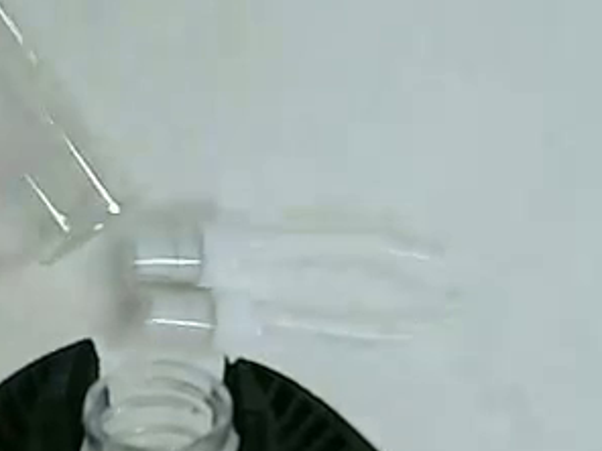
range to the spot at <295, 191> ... 337 mm
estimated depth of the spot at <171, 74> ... 322 mm
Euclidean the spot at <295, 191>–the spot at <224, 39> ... 60 mm
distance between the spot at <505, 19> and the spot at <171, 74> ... 140 mm
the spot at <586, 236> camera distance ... 387 mm
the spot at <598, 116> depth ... 395 mm
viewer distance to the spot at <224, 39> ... 331 mm
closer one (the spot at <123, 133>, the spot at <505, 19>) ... The spot at <123, 133>
